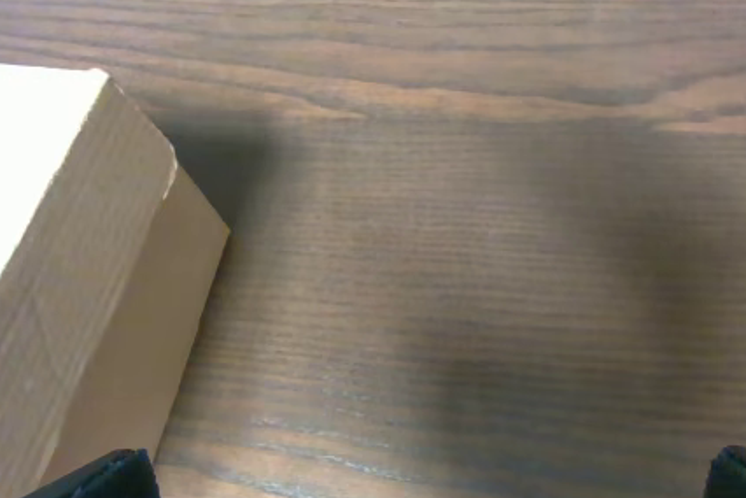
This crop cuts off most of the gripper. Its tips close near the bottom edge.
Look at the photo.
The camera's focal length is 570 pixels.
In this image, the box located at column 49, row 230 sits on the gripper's left.
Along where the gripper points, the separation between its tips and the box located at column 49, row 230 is 69 mm.
